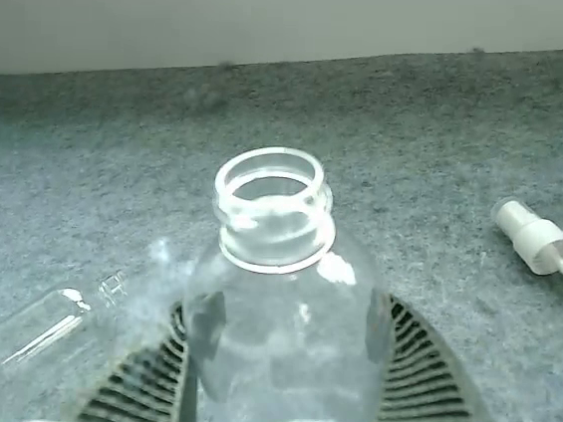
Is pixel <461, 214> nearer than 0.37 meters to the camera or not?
yes
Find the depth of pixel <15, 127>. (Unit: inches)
Looks like 19.0 inches.
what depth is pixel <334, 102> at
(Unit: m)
Maybe 0.387 meters.
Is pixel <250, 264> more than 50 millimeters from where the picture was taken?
yes
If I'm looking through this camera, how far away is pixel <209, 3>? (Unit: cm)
Roughly 45.1 centimeters from the viewpoint.
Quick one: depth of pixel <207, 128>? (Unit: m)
0.398 meters or so.
